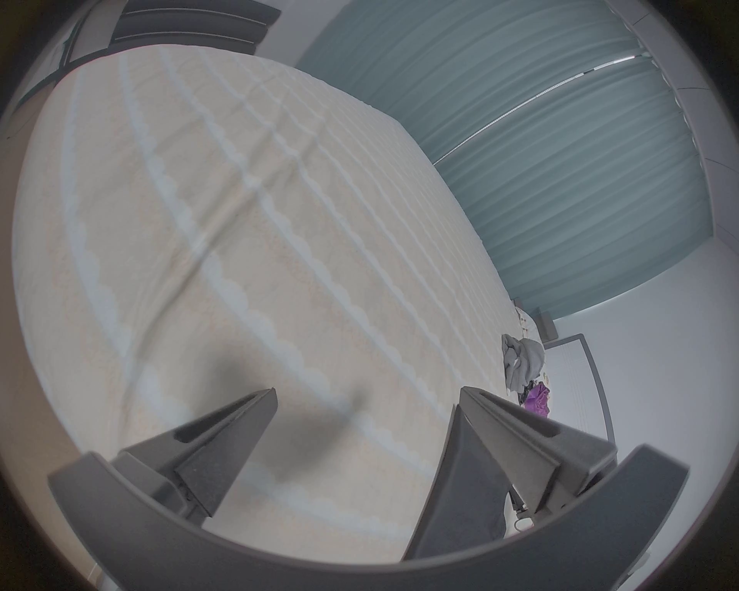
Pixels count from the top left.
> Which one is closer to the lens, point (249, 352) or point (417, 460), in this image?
Pretty sure it's point (249, 352).
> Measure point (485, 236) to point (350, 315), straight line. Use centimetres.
About 157 centimetres.
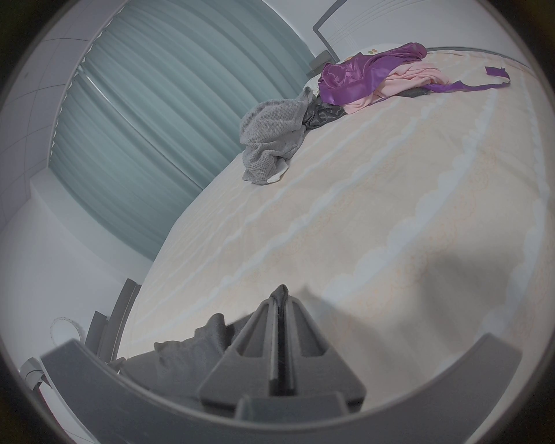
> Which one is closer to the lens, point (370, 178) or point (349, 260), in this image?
Pretty sure it's point (349, 260).
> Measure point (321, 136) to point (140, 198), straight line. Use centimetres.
About 201 centimetres.
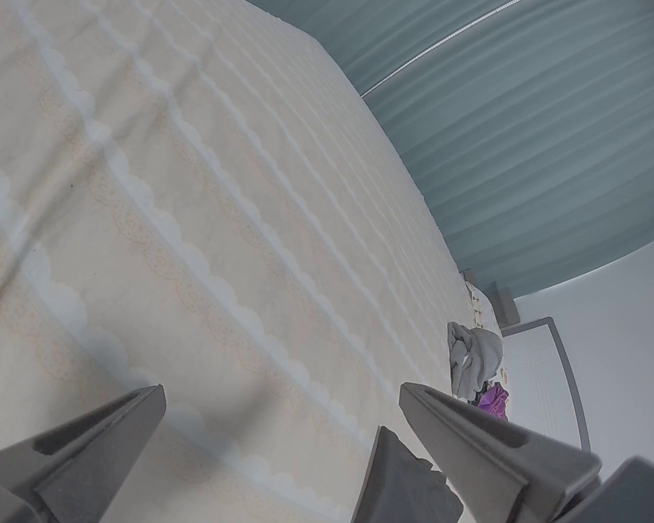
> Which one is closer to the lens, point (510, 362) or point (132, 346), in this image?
Pretty sure it's point (132, 346).
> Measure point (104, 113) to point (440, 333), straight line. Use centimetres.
About 67 centimetres.
